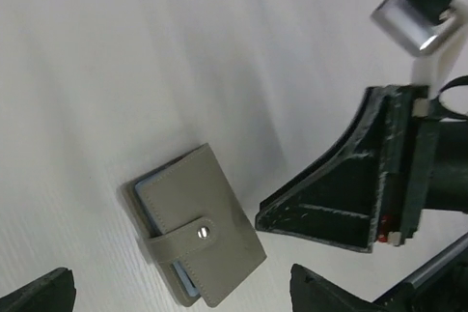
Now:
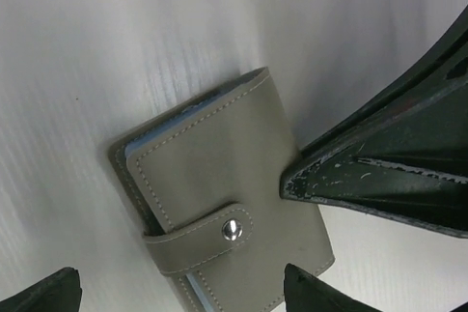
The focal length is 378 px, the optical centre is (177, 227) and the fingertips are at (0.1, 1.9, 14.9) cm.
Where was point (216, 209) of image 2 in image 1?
[193, 220]
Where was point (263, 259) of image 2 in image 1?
[224, 253]
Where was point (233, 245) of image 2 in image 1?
[205, 242]
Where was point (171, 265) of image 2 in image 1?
[166, 256]
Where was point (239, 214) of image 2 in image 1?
[207, 223]
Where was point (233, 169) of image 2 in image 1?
[200, 195]
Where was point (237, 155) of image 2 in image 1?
[201, 187]
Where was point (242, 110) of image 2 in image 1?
[200, 162]
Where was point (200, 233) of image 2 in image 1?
[184, 234]
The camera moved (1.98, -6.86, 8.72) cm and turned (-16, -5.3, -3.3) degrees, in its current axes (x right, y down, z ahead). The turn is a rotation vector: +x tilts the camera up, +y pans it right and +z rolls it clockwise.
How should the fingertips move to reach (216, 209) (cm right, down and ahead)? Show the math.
Match in image 1: (193, 220)
Lens distortion: small
Corrected for the turn = (193, 220) rotated by (16, 5.3, 3.3) degrees = (234, 113)
Shift in y = 113 − 209 = -96 px
Pixels from centre = 113 − 227 = -114 px
Depth = (focal length × move down − pixels from centre × move ahead) / shift = (378 × (-6.86) − (-114) × 8.72) / (-96) = (-2593.08 − (-994.08)) / (-96) = -1599 / (-96) = 16.7 cm
Right of the camera = (x − centre x) × depth / focal length = (216 − 177) × 16.7 / 378 = 1.7 cm
Down from the camera = (y − centre y) × depth / focal length = (209 − 227) × 16.7 / 378 = -0.8 cm
Offset = (right, down, depth) − fingertips = (1.7, -0.8, 16.7) − (0.1, 1.9, 14.9) = (1.6, -2.7, 1.8) cm
Between the fingers? no
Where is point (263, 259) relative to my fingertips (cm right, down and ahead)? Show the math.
Match in image 1: (224, 253)
Lens distortion: small
Corrected for the turn = (224, 253) rotated by (16, 5.3, 3.3) degrees = (263, 150)
Shift in y = 150 − 259 = -109 px
Pixels from centre = 150 − 227 = -77 px
Depth = (focal length × move down − pixels from centre × move ahead) / shift = (378 × (-6.86) − (-77) × 8.72) / (-109) = (-2593.08 − (-671.44)) / (-109) = -1921.64 / (-109) = 17.6 cm
Right of the camera = (x − centre x) × depth / focal length = (263 − 177) × 17.6 / 378 = 4.0 cm
Down from the camera = (y − centre y) × depth / focal length = (259 − 227) × 17.6 / 378 = 1.5 cm
Offset = (right, down, depth) − fingertips = (4.0, 1.5, 17.6) − (0.1, 1.9, 14.9) = (3.9, -0.4, 2.7) cm
Between the fingers? no
